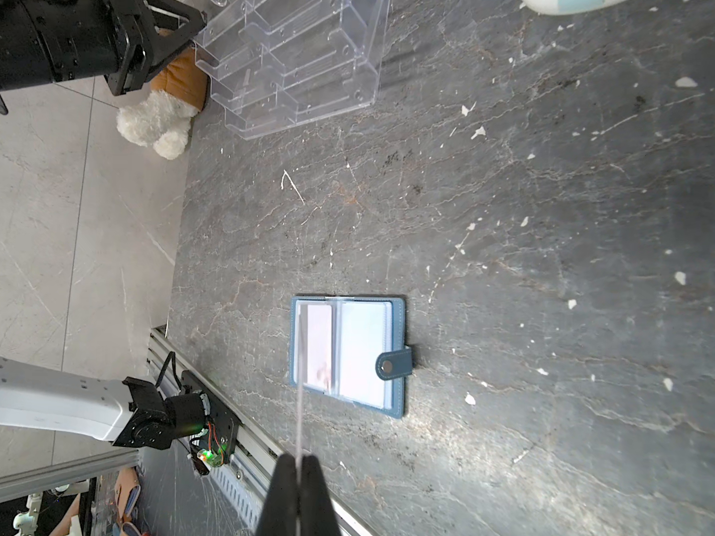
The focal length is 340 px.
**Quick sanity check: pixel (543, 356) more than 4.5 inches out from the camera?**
Yes

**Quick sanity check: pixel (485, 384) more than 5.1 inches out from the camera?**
Yes

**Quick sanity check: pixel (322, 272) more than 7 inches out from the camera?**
Yes

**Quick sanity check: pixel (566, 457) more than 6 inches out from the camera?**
Yes

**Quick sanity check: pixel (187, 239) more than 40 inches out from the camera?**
No

